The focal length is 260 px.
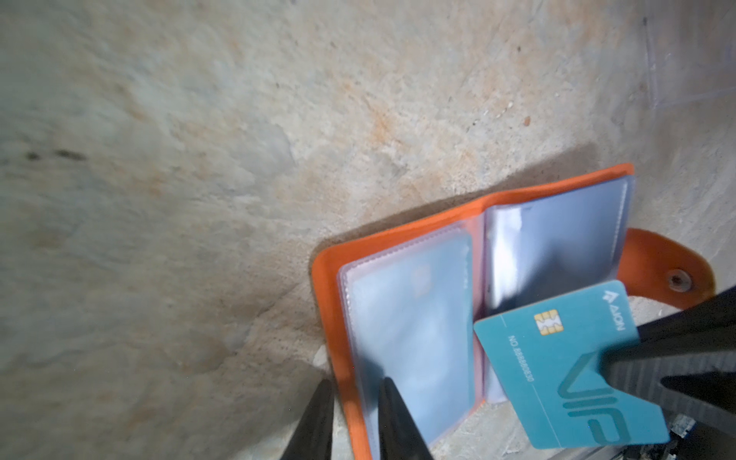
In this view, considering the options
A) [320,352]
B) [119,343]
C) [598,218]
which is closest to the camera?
[119,343]

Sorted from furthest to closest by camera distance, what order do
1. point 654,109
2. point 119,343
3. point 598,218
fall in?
point 654,109
point 598,218
point 119,343

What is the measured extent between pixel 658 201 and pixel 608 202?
0.352 feet

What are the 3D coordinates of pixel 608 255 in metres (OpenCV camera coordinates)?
(0.119, 0.004, 0.121)

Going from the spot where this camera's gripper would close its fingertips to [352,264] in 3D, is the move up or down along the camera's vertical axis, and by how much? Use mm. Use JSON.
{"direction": "up", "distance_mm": 45}

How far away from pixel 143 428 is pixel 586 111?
8.07 inches

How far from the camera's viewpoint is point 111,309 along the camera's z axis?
64mm

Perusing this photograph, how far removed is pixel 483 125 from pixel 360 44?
0.05m

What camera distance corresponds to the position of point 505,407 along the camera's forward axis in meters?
0.15

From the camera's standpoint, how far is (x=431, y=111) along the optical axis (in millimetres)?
87

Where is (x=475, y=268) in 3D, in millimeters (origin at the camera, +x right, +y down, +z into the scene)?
(51, 9, 108)

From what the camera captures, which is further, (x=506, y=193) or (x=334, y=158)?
(x=506, y=193)

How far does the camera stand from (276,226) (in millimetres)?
75

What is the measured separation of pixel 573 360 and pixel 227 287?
0.14m

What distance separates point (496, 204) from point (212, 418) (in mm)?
126

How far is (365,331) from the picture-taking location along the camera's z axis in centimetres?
8.9

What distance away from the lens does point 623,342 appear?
4.00 inches

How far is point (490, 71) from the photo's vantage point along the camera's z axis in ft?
0.30

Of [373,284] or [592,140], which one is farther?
[592,140]

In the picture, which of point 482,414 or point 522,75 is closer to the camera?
point 522,75

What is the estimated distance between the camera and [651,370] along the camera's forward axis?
9.8 cm

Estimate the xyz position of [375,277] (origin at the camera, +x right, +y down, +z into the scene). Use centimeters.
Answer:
(0.7, 1.0, 8.6)

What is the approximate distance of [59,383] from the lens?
2.49 inches

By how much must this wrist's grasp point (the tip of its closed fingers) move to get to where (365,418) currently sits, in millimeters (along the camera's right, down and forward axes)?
(5, 12, 6)

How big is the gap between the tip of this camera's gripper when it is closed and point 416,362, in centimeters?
2.7

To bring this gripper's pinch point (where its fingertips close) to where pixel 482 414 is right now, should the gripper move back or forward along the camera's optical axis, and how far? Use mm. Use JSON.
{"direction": "forward", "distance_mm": 53}

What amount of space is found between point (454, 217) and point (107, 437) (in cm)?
12.5
